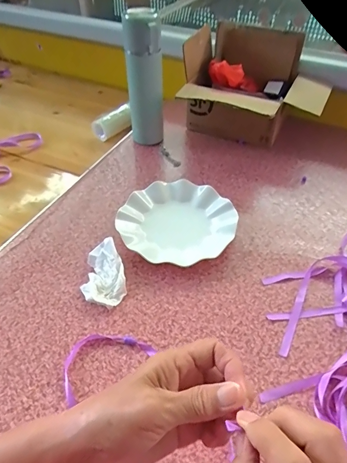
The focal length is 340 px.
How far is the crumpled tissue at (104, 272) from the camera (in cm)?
48.8
